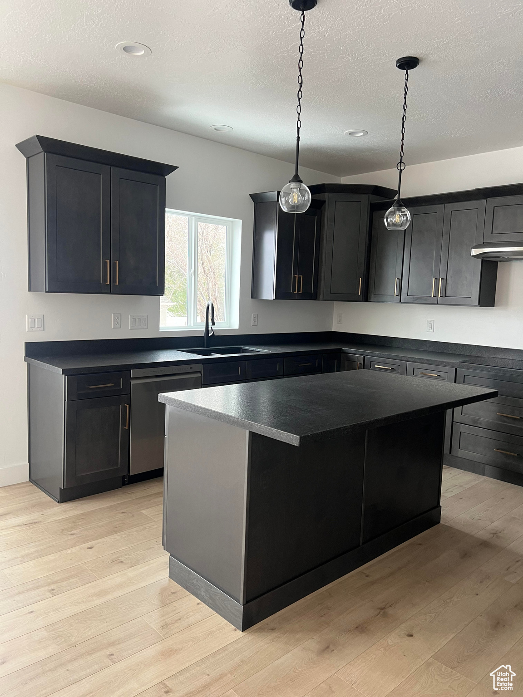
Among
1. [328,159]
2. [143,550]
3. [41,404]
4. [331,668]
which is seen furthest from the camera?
[328,159]

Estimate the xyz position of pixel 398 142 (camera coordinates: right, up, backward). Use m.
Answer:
(1.17, 1.76, -4.30)

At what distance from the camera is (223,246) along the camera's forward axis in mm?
4844

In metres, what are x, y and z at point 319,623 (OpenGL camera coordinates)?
(0.25, -1.17, -2.15)

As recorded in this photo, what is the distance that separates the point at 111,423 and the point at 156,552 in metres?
1.02

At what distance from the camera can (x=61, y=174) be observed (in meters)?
3.26

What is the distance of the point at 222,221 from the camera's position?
4.80 metres

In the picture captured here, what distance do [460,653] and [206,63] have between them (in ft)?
10.4

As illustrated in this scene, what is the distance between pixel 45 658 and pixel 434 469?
227cm

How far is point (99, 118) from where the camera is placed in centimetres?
374

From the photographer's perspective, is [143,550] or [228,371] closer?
[143,550]

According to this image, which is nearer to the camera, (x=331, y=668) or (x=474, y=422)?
(x=331, y=668)

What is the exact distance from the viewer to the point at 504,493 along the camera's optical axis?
12.3 ft

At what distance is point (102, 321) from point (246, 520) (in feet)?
7.81

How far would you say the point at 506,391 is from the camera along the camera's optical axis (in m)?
3.91

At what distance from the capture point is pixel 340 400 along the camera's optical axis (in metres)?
2.45

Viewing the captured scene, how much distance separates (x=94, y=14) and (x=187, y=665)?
286 centimetres

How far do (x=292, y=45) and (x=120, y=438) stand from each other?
260 cm

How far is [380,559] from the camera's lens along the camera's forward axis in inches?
107

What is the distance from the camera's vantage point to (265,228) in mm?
4801

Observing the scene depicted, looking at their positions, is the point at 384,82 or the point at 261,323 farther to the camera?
the point at 261,323

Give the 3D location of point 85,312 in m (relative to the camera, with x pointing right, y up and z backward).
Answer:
(-1.32, 0.27, -3.80)

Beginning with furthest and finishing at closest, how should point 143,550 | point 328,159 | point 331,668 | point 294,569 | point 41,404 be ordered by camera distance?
1. point 328,159
2. point 41,404
3. point 143,550
4. point 294,569
5. point 331,668
